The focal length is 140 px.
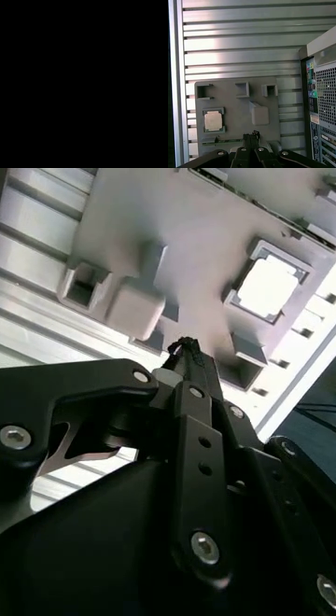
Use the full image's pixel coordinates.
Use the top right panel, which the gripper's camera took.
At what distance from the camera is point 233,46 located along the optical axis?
375 mm

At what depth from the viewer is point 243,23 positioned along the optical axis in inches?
14.96

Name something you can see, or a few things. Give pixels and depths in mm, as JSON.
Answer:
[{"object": "computer case", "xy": [332, 105], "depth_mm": 286}, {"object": "grey tray", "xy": [231, 105], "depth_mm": 361}, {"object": "cpu", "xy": [213, 120], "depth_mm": 340}, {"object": "worktop", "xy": [235, 45], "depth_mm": 375}]

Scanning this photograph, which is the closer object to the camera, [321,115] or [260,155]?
[260,155]

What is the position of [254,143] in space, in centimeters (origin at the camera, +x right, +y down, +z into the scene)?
(0.3, 5.9, 13.7)

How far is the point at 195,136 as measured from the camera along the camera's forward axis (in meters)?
0.354

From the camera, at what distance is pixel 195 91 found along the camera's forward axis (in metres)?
0.327

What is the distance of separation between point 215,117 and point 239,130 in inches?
2.84

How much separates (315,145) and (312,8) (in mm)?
372

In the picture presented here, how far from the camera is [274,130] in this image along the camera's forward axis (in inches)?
14.61

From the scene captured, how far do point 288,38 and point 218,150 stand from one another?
14.05 inches

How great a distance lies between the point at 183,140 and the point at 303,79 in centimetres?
35.5

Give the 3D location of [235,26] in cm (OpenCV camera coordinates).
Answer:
(-4.6, -15.8, 37.8)

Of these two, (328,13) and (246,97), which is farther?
(328,13)

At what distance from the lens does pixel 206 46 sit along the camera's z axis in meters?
0.368

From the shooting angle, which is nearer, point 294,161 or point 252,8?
point 294,161

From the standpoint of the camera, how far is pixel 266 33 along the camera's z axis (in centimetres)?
38.5

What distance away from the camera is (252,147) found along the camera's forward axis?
127mm
